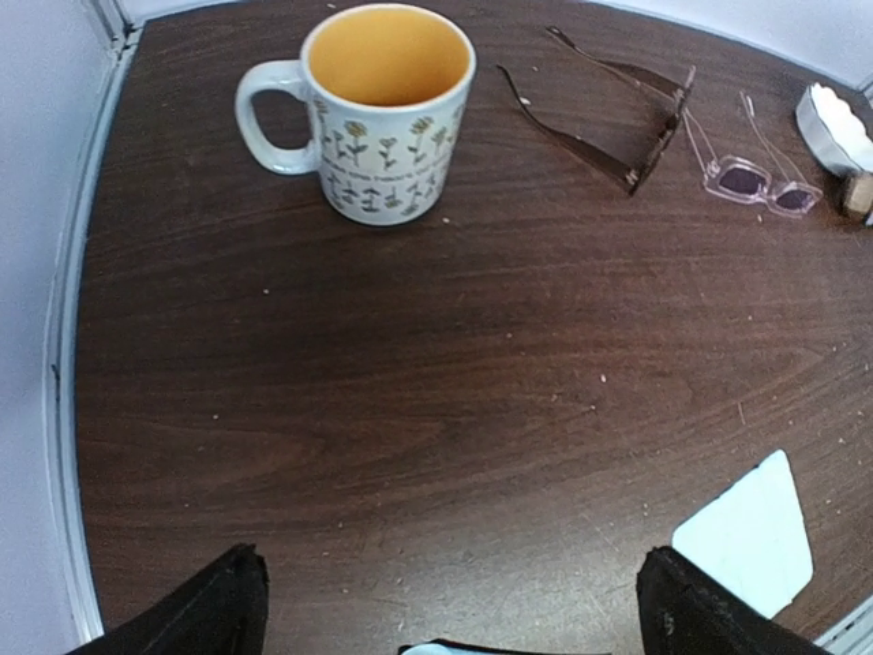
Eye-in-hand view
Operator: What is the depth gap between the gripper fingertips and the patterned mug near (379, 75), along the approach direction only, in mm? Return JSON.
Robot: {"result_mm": 227}
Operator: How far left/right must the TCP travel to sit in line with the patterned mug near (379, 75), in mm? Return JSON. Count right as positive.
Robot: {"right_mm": -45}
